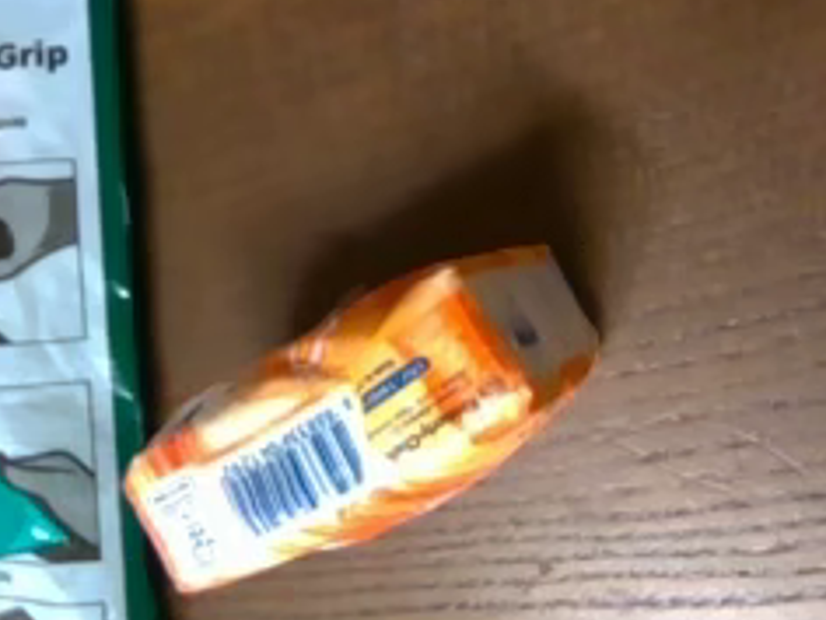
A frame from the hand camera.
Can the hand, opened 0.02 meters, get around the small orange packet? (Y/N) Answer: N.
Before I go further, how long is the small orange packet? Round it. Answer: Around 0.08 meters.
